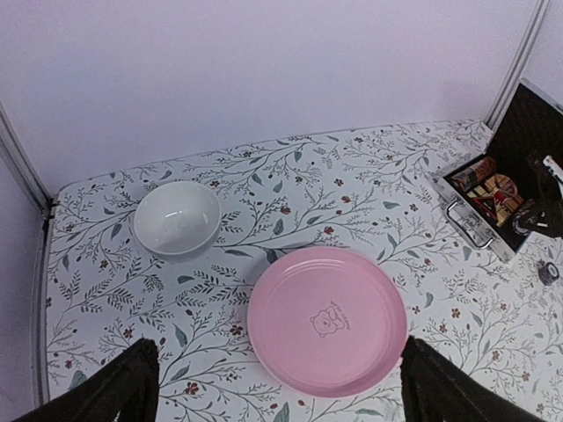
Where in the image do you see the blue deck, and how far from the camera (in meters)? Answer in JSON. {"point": null, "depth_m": null}
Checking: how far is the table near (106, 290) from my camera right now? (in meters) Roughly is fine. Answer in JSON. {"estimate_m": 0.35}
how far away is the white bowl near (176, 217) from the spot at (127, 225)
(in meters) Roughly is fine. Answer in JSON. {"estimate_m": 0.09}
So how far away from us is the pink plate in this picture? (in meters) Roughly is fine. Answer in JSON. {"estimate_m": 0.35}
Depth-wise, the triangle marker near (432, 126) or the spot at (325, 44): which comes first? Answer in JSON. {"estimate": null}
